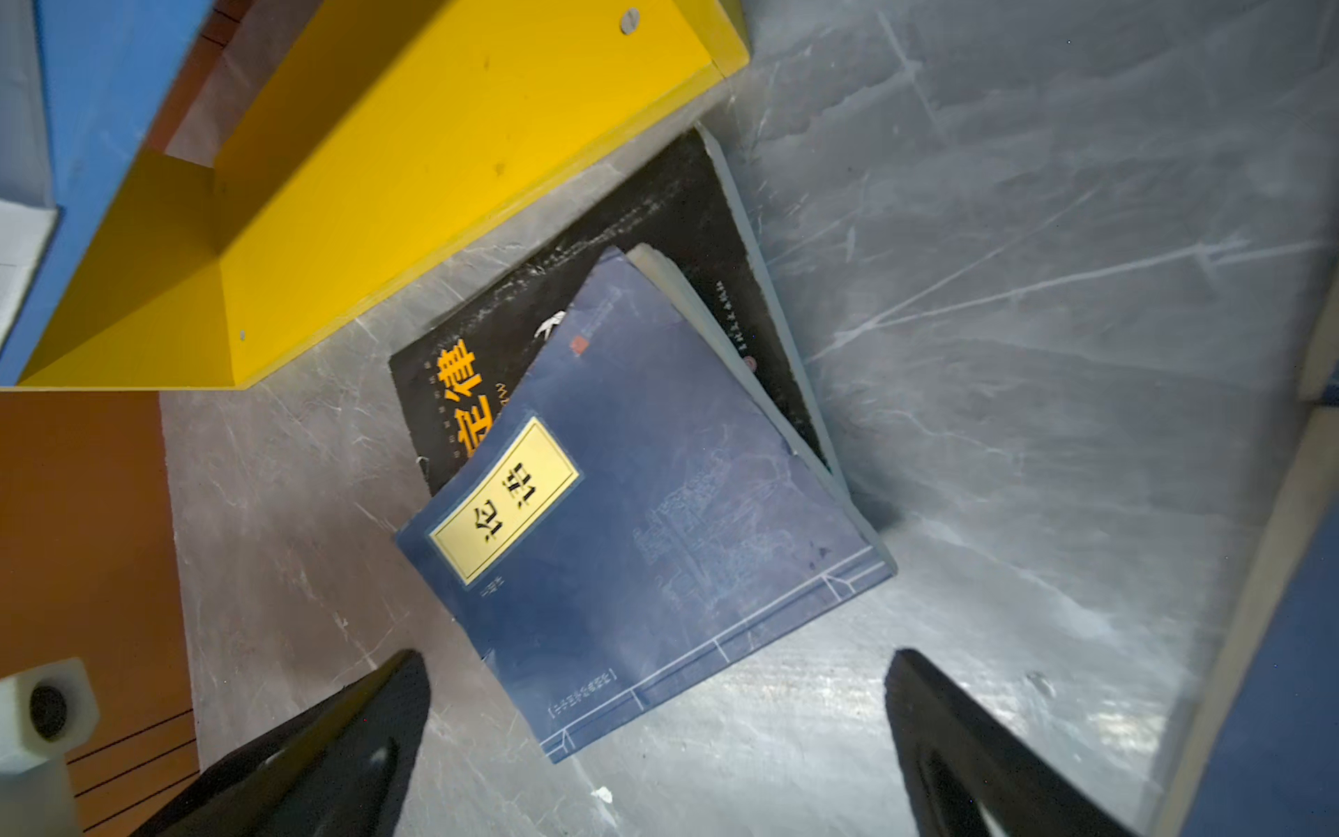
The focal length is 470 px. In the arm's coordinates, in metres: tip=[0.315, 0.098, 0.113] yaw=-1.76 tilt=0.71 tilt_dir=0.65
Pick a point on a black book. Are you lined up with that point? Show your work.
Black book: pixel (676, 207)
Going straight down, the gripper lands at: (768, 562)
Offset right in the picture ≈ -0.037 m
Offset up in the picture ≈ 0.120 m
Picture right, in the arm's axes = (cos(yaw), sin(yaw)) = (cos(-1.76), sin(-1.76)) = (-0.188, -0.982)
Picture up, in the arm's axes = (-sin(yaw), cos(yaw)) = (0.982, -0.188)
Move = offset right * picture right + offset up * picture up = -0.037 * (-0.188, -0.982) + 0.120 * (0.982, -0.188) = (0.125, 0.014) m
Goal = tip + move = (0.315, 0.098) + (0.125, 0.014) = (0.440, 0.112) m
Length of the move = sqrt(0.125^2 + 0.014^2) = 0.126 m
Lined up (within 0.02 m)? 0.126 >= 0.02, so no
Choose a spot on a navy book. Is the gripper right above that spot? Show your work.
Navy book: pixel (644, 530)
Going straight down, the gripper lands at: (768, 562)
Offset right in the picture ≈ -0.048 m
Offset up in the picture ≈ 0.005 m
Picture right, in the arm's axes = (cos(yaw), sin(yaw)) = (cos(-1.76), sin(-1.76)) = (-0.188, -0.982)
Picture up, in the arm's axes = (-sin(yaw), cos(yaw)) = (0.982, -0.188)
Move = offset right * picture right + offset up * picture up = -0.048 * (-0.188, -0.982) + 0.005 * (0.982, -0.188) = (0.014, 0.046) m
Goal = tip + move = (0.315, 0.098) + (0.014, 0.046) = (0.329, 0.144) m
Length of the move = sqrt(0.014^2 + 0.046^2) = 0.048 m
Lined up (within 0.02 m)? 0.048 >= 0.02, so no
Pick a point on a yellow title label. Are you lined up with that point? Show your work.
Yellow title label: pixel (532, 475)
Going straight down, the gripper lands at: (768, 562)
Offset right in the picture ≈ -0.101 m
Offset up in the picture ≈ 0.021 m
Picture right, in the arm's axes = (cos(yaw), sin(yaw)) = (cos(-1.76), sin(-1.76)) = (-0.188, -0.982)
Picture up, in the arm's axes = (-sin(yaw), cos(yaw)) = (0.982, -0.188)
Move = offset right * picture right + offset up * picture up = -0.101 * (-0.188, -0.982) + 0.021 * (0.982, -0.188) = (0.040, 0.095) m
Goal = tip + move = (0.315, 0.098) + (0.040, 0.095) = (0.355, 0.193) m
Length of the move = sqrt(0.040^2 + 0.095^2) = 0.103 m
Lined up (within 0.02 m)? 0.103 >= 0.02, so no
